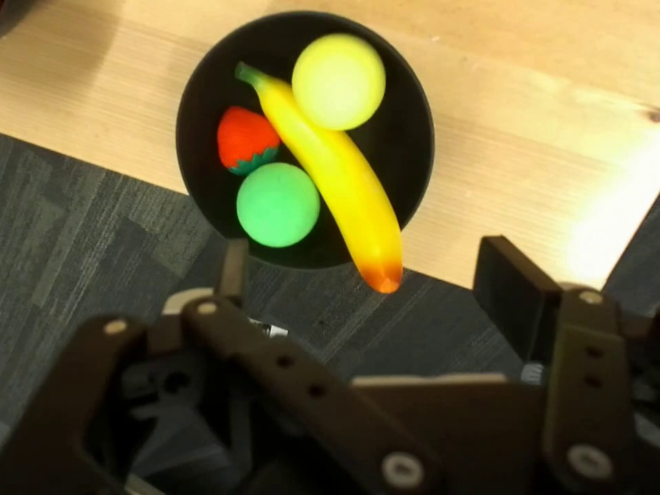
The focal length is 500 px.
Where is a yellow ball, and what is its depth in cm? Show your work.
Pixel: (339, 80)
Opposite edges: (338, 34), (338, 129)
Apparent size = 129 - 34 = 95 px
True size ≈ 5.8 cm
Depth = focal length × true size / apparent size = 500 × 5.8 / 95 = 30.5 cm
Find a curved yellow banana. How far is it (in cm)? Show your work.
Pixel: (330, 157)
Opposite edges: (313, 179), (359, 150)
Apparent size = √((359 - 313)² + (179 - 150)²) = 54 px
True size ≈ 3.6 cm
Depth = focal length × true size / apparent size = 500 × 3.6 / 54 = 33.3 cm
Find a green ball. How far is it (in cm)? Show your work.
Pixel: (278, 196)
Opposite edges: (255, 171), (301, 239)
Apparent size = √((301 - 255)² + (239 - 171)²) = 82 px
True size ≈ 5.9 cm
Depth = focal length × true size / apparent size = 500 × 5.9 / 82 = 36.0 cm
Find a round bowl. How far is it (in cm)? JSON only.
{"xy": [266, 43], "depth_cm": 34.1}
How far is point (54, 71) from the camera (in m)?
0.434
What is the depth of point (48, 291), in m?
1.584
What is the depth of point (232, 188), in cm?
38.7
